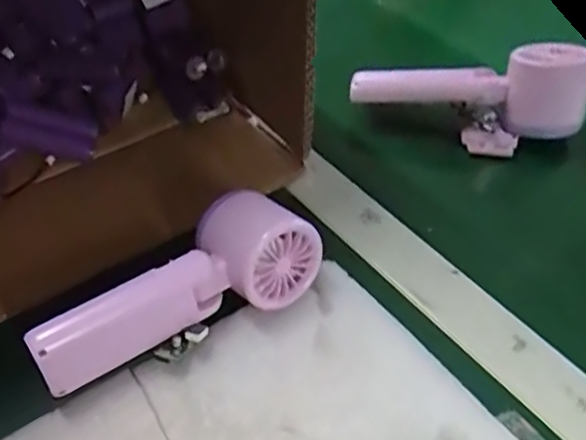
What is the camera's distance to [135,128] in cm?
49.8

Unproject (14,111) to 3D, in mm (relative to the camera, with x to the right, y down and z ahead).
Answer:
(-195, -76, 430)

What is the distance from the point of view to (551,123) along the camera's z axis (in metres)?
0.491

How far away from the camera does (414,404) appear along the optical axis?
33.0cm

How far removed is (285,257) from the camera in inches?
13.96

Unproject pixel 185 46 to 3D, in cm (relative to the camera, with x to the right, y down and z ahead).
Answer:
(-8.9, -14.3, 52.7)

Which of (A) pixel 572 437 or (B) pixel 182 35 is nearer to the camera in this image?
(A) pixel 572 437

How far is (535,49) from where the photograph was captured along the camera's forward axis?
0.489 metres

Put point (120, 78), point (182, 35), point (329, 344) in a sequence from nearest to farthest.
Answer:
point (329, 344) → point (120, 78) → point (182, 35)

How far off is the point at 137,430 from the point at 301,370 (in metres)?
0.093

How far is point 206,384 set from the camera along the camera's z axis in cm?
33.0

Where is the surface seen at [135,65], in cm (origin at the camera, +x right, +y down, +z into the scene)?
(-12.4, -12.1, 49.5)

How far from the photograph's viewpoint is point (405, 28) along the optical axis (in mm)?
1689

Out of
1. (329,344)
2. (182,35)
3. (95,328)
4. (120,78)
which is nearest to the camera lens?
(95,328)

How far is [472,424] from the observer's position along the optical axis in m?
0.325

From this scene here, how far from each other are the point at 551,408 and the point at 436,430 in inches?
2.86

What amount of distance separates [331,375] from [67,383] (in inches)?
5.49

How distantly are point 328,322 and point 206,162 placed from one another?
17.4 centimetres

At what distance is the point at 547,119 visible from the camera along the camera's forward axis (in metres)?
0.489

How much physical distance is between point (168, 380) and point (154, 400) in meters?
0.013

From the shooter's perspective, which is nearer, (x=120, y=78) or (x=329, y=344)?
(x=329, y=344)

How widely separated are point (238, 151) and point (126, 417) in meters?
0.222

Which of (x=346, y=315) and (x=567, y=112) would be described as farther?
(x=567, y=112)
